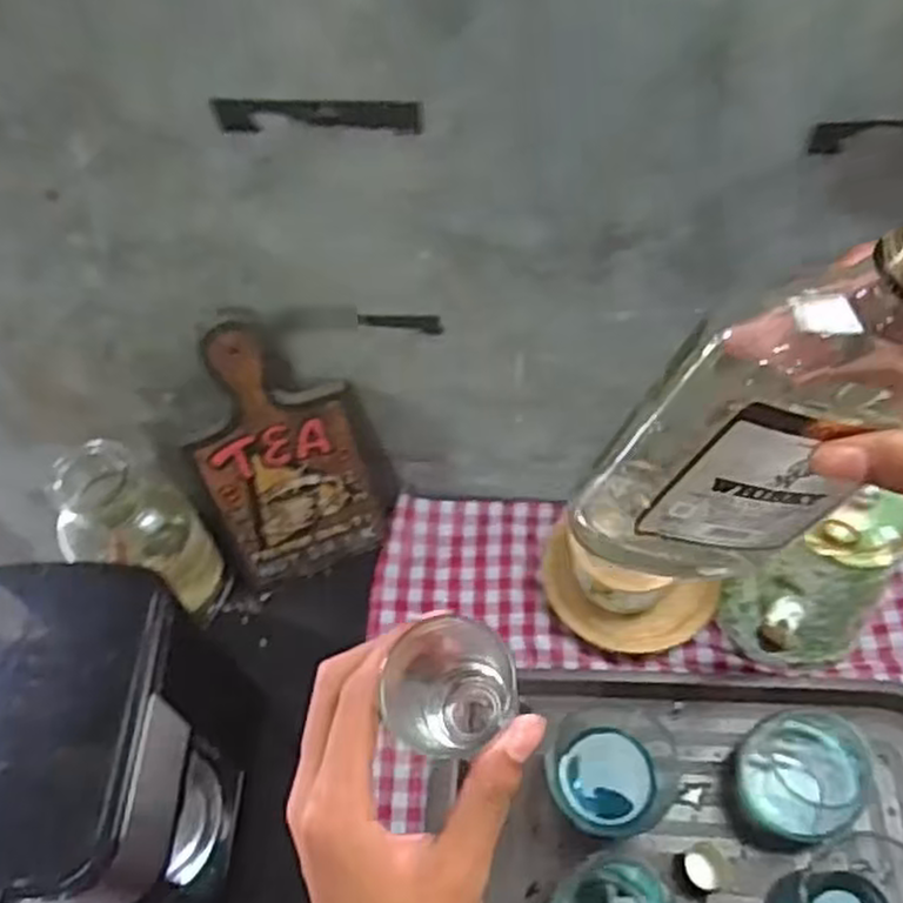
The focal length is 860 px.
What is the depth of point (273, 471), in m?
0.732
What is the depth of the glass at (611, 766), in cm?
66.7
